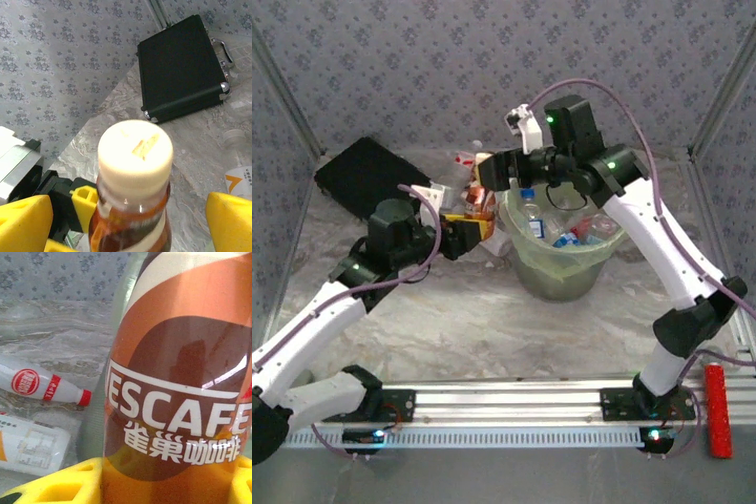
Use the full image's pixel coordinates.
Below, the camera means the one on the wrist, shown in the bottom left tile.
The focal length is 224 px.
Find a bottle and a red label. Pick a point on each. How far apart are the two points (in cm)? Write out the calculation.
Bottle: pixel (183, 391), depth: about 5.5 cm
Red label: pixel (30, 382), depth: about 34.7 cm
Gap across the image: about 20.5 cm
Depth gap = 34.7 - 5.5 = 29.2 cm
Distance = sqrt(gap across the image^2 + depth gap^2) = sqrt(20.5^2 + 29.2^2) = 35.7 cm
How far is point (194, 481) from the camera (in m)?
0.061
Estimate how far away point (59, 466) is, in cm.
28.7
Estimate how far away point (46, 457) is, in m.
0.279
